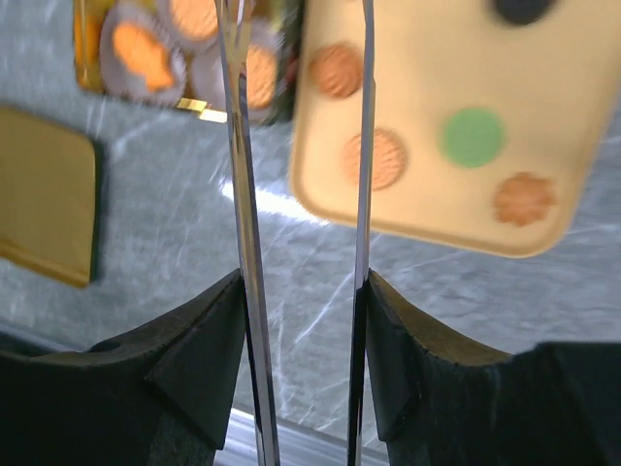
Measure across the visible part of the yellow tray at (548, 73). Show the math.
Real span ≈ 17.3 cm
Edge pixels: (494, 253), (498, 20)
Span in the image = √((498 − 494)² + (253 − 20)²) = 233 px
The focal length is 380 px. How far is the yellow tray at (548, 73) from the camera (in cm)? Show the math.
Depth = focal length × real span ÷ span in the image = 380 × 17.3 ÷ 233 = 28.2 cm
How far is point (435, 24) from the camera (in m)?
0.275
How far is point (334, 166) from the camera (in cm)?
32.4
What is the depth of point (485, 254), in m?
0.319
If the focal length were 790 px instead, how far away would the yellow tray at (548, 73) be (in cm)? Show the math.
Depth = focal length × real span ÷ span in the image = 790 × 17.3 ÷ 233 = 58.7 cm
